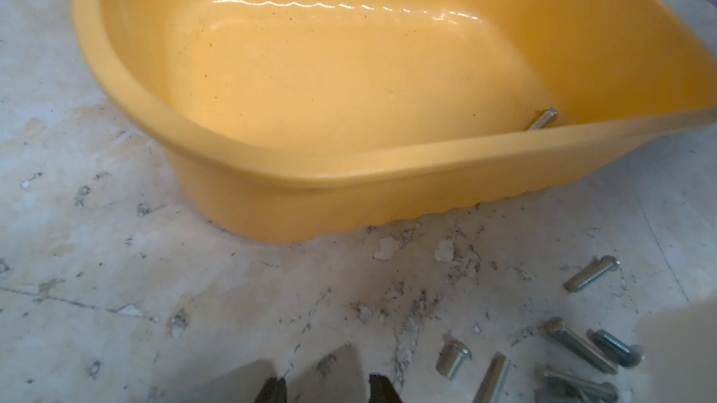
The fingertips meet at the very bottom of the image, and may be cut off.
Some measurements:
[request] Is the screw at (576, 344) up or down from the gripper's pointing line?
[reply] Down.
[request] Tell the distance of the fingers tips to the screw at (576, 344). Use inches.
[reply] 4.5in.
